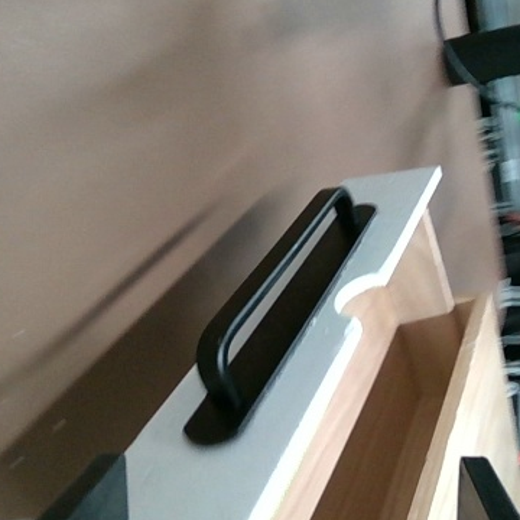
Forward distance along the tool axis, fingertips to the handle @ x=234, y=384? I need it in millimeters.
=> 76 mm
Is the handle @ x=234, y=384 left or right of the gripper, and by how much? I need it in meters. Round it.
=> 0.03 m to the left
